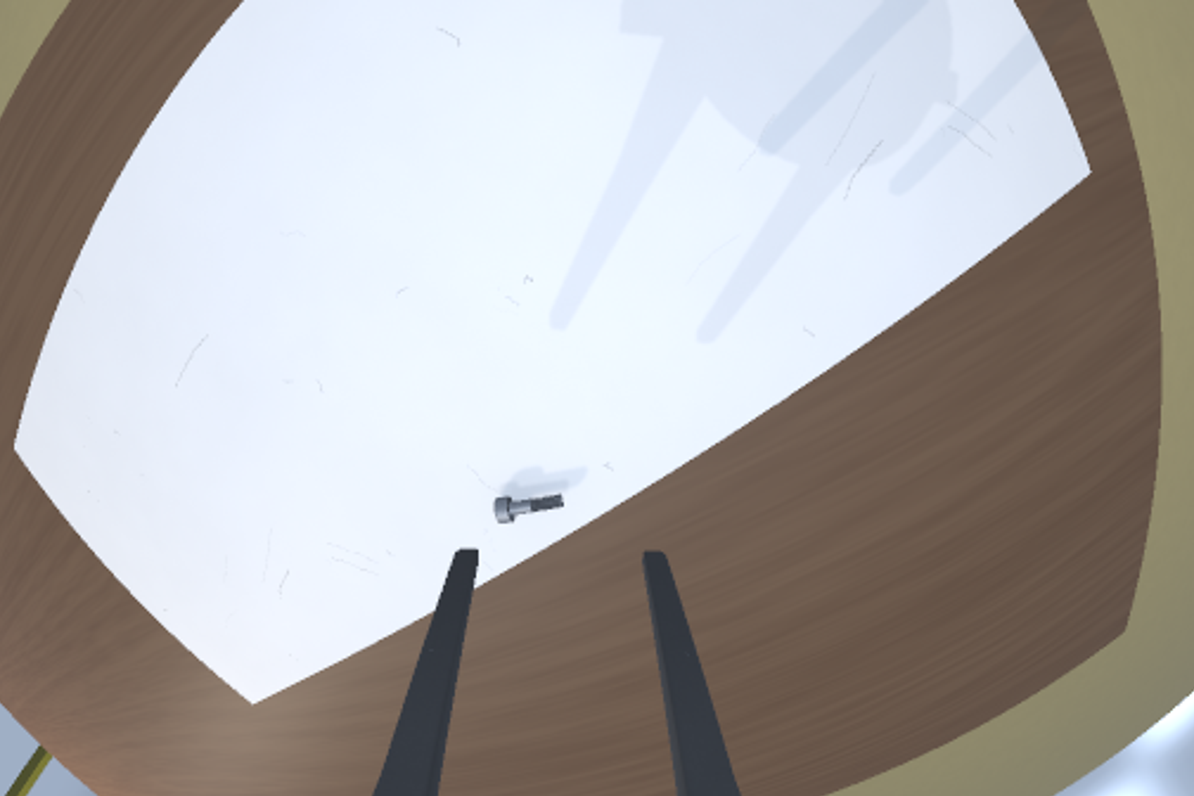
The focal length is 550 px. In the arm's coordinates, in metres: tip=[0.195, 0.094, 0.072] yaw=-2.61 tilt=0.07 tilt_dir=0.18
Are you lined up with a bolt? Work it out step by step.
Bolt: at (524, 505)
Going straight down, the gripper lands at: (573, 446)
Gap right in the image ~ -0.017 m
Gap up in the image ~ -0.020 m
Image right, in the arm's axes = (cos(yaw), sin(yaw)) = (cos(-2.61), sin(-2.61)) = (-0.862, -0.507)
Image up, in the arm's axes = (-sin(yaw), cos(yaw)) = (0.507, -0.862)
Move = gap right * image right + gap up * image up = -0.017 * (-0.862, -0.507) + (-0.020) * (0.507, -0.862) = (0.005, 0.026) m
Target = tip + move = (0.195, 0.094) + (0.005, 0.026) = (0.200, 0.120) m
Length of the move = sqrt(0.005**2 + 0.026**2) = 0.026 m
Lined up (within 0.02 m)? 0.026 >= 0.02, so no
